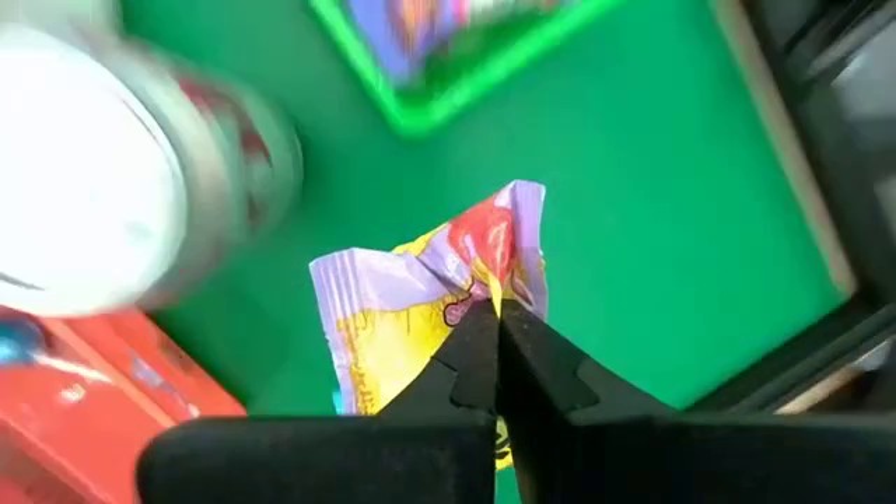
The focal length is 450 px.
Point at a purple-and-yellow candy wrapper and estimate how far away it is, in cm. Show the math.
Location: (396, 296)
Edge pixels: (329, 343), (542, 259)
Apparent size = √((542 - 329)² + (343 - 259)²) = 229 px
Actual size ≈ 5.6 cm
Distance = focal length · actual size / apparent size = 450 · 5.6 / 229 = 11.0 cm
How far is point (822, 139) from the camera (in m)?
0.23
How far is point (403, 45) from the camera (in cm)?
17.6
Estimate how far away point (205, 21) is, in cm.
19.4
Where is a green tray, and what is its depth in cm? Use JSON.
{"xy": [496, 49], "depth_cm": 16.6}
